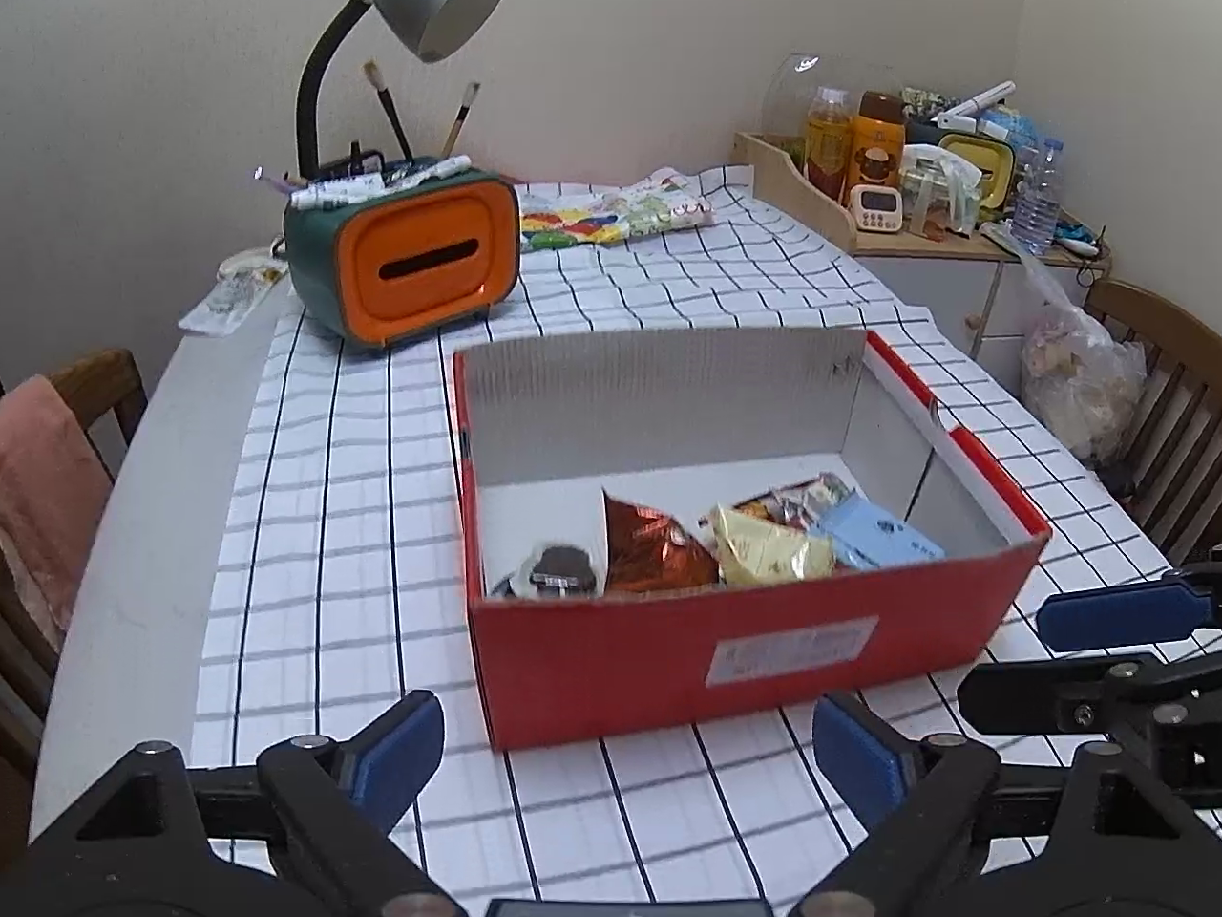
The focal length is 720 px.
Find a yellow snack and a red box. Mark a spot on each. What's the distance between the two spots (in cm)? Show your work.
Yellow snack: pixel (756, 551), depth ≈ 36.1 cm
Red box: pixel (682, 421), depth ≈ 48.4 cm
Gap in the image plane ≈ 8.9 cm
Depth gap = 48.4 - 36.1 = 12.3 cm
Distance = √(gap in the image plane² + depth gap²) = √(8.9² + 12.3²) = 15.2 cm
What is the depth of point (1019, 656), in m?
0.392
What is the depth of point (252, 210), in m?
0.852
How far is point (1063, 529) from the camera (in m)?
0.485
